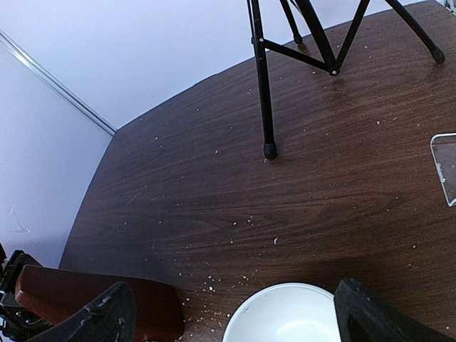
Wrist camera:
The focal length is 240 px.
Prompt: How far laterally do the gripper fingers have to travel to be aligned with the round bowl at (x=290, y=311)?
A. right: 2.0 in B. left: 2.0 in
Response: A

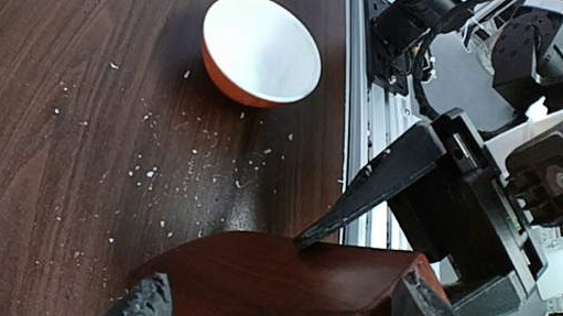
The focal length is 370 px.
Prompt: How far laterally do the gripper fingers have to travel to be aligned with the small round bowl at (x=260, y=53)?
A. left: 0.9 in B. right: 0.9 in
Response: A

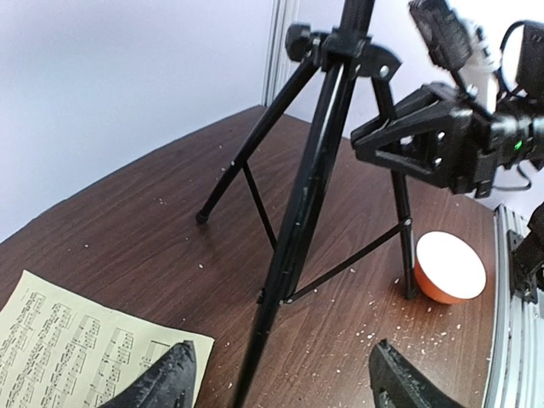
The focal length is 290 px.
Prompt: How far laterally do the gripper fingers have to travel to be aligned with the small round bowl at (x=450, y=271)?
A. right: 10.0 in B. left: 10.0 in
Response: A

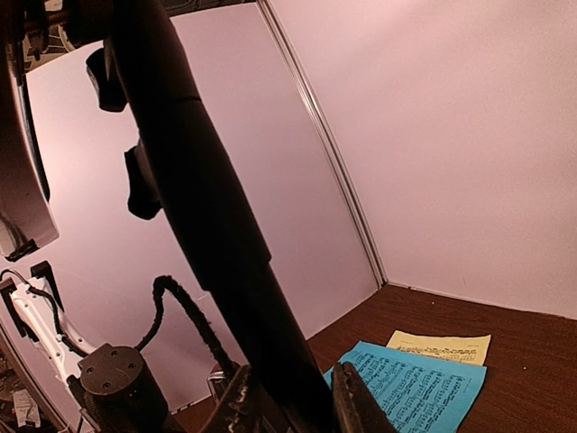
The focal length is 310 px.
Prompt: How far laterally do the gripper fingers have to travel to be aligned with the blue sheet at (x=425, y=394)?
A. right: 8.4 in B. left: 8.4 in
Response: A

